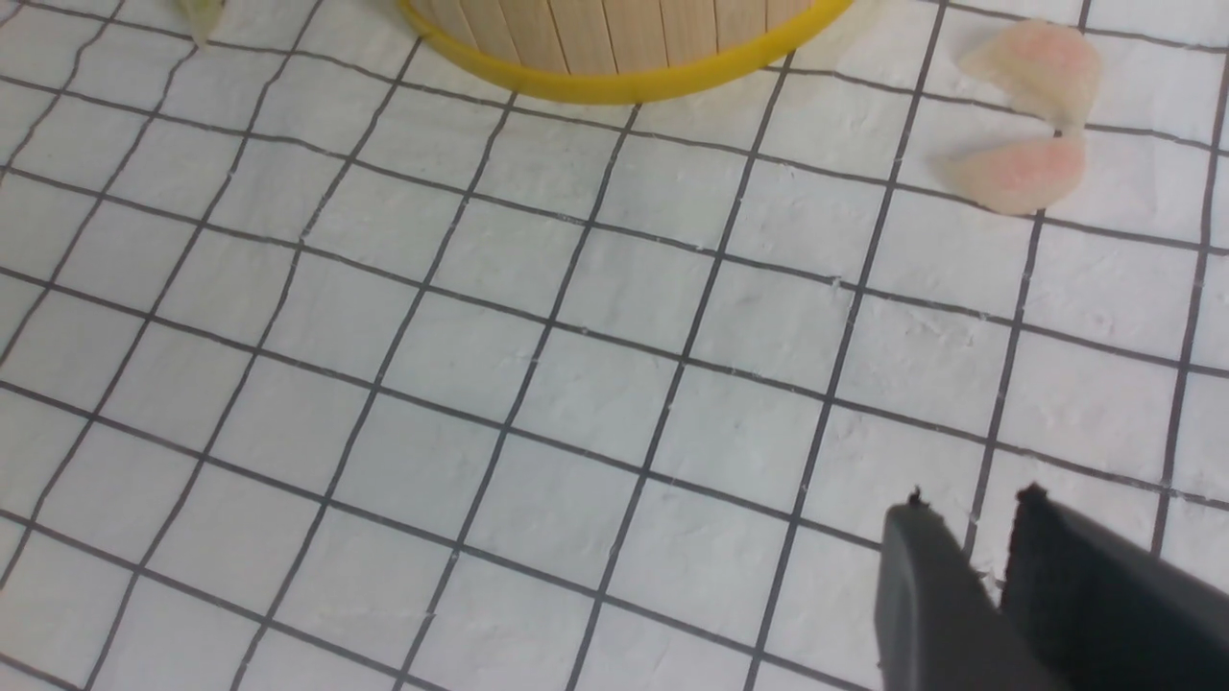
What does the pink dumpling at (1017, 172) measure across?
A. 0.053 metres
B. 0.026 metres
B.
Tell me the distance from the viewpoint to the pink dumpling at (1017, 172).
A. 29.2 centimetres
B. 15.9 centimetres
A.
